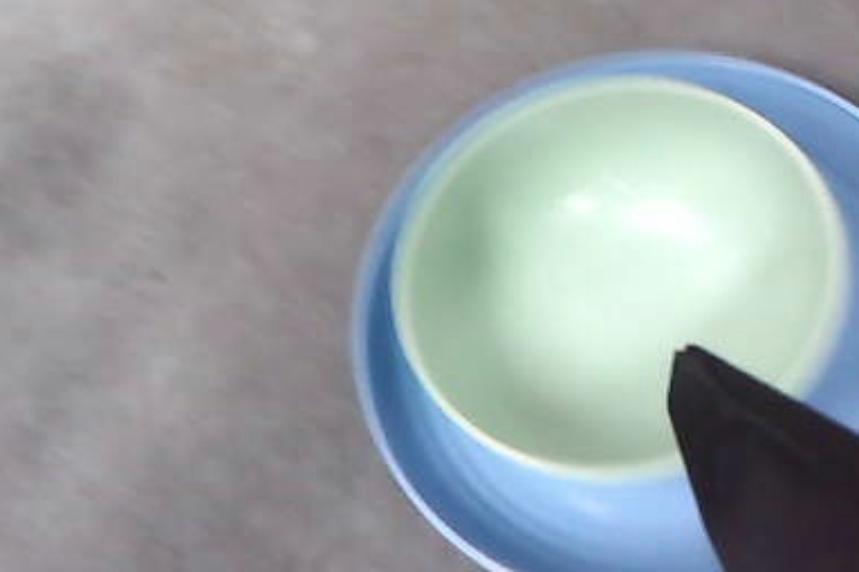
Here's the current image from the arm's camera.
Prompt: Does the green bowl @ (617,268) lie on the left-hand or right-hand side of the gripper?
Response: right

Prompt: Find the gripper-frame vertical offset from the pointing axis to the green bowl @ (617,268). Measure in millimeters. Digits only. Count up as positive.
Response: -109

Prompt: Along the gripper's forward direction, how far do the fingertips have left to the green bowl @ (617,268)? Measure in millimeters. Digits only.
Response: 229

